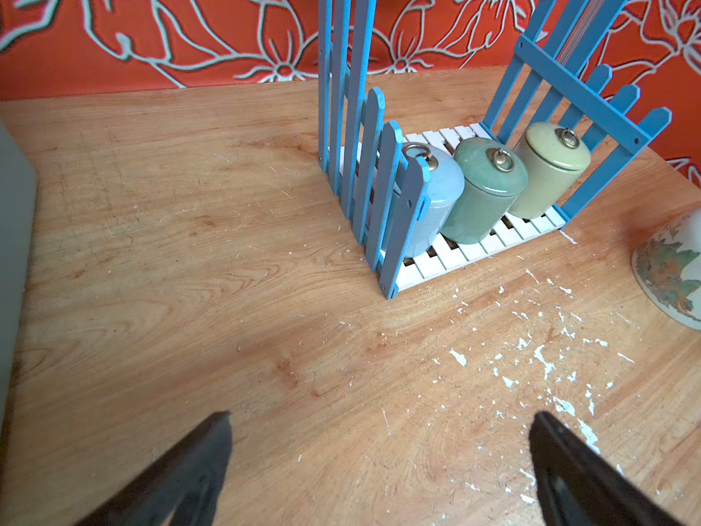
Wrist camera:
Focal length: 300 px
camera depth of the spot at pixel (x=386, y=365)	28.5cm.
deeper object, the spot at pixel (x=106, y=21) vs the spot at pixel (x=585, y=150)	The spot at pixel (x=106, y=21).
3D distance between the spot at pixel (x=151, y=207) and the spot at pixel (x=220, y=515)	28.2cm.
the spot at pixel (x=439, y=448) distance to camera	25.3cm.
